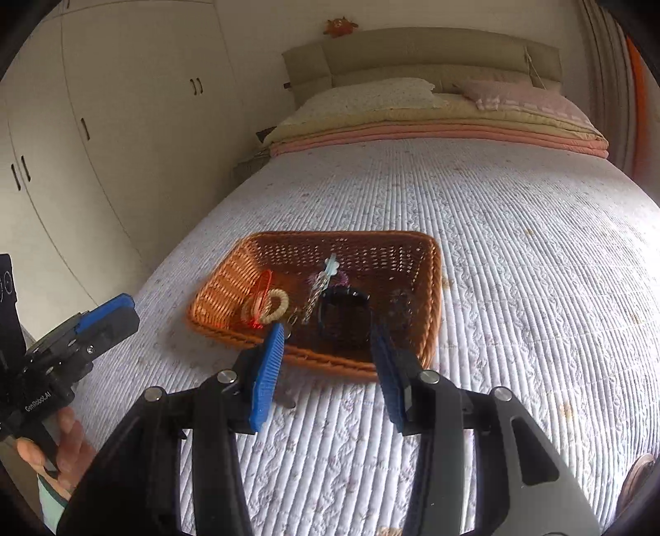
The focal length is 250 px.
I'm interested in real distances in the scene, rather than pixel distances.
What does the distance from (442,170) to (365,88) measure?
0.70m

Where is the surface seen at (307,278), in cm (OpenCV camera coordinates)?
(-3.1, 1.5, 36.3)

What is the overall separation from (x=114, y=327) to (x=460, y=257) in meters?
0.41

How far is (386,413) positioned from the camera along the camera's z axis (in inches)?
8.27

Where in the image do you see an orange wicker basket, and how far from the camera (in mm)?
(431, 297), 225 mm

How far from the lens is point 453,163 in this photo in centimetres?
62.8

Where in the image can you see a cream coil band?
[279, 307]

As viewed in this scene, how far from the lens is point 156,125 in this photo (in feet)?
3.29

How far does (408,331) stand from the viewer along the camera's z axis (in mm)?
257

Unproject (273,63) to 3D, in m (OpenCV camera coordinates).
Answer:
(-0.403, -1.500, 1.386)

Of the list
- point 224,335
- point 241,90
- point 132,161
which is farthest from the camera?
point 241,90

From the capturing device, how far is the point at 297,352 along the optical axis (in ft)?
0.70

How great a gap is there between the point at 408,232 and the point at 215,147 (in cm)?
165.6

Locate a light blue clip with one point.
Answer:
(328, 268)

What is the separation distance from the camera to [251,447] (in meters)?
0.20

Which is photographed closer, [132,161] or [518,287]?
[518,287]

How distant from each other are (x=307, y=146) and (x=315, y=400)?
3.480 ft

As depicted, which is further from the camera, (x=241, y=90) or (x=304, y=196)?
(x=241, y=90)

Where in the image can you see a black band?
(345, 307)

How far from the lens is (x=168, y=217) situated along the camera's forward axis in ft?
3.92

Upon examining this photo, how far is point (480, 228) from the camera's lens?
385mm
